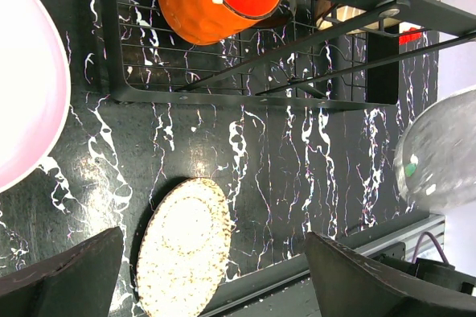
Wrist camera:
[INFO] the orange cup at pixel [203, 22] horizontal offset from tool tip (mm; use signs: + is right): -13
[INFO] L/R offset from the jaws to the pink plate at pixel [15, 76] (mm; use signs: + is right): -165
[INFO] forward fingertip travel left to the pink plate at pixel [15, 76] (mm): 154
[INFO] estimated depth of the orange cup at pixel [203, 22] (mm): 266
